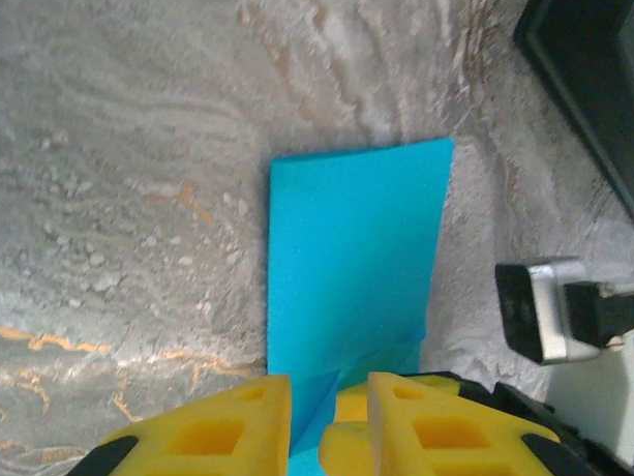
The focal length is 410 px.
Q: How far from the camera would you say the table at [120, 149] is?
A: 0.104 m.
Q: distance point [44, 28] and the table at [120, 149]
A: 0.029 m.
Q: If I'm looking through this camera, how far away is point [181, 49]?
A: 0.105 m.
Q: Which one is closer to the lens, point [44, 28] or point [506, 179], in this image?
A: Point [44, 28].
